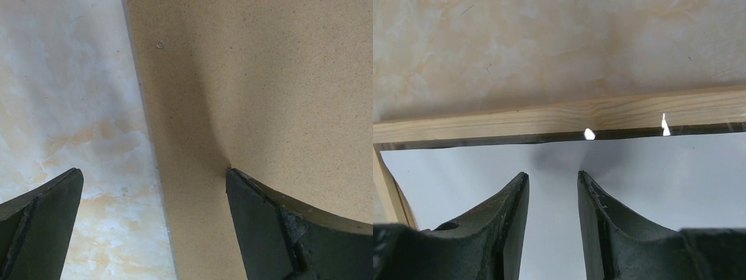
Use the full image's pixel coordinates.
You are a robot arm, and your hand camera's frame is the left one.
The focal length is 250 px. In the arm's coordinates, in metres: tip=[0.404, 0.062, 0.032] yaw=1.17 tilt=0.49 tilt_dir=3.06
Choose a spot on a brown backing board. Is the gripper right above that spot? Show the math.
Brown backing board: pixel (281, 87)
Going straight down, the gripper lands at: (156, 164)
Error right in the image ~ 0.064 m
Error up in the image ~ 0.052 m
Image right, in the arm's axes = (cos(yaw), sin(yaw)) = (cos(1.17), sin(1.17)) = (0.390, 0.921)
Image up, in the arm's axes = (-sin(yaw), cos(yaw)) = (-0.921, 0.390)
Move = error right * image right + error up * image up = 0.064 * (0.390, 0.921) + 0.052 * (-0.921, 0.390) = (-0.023, 0.079) m
Target = tip + move = (0.404, 0.062) + (-0.023, 0.079) = (0.381, 0.141) m
Distance to move = sqrt((-0.023)**2 + 0.079**2) = 0.082 m
Lined up (within 0.02 m)? 0.082 >= 0.02, so no
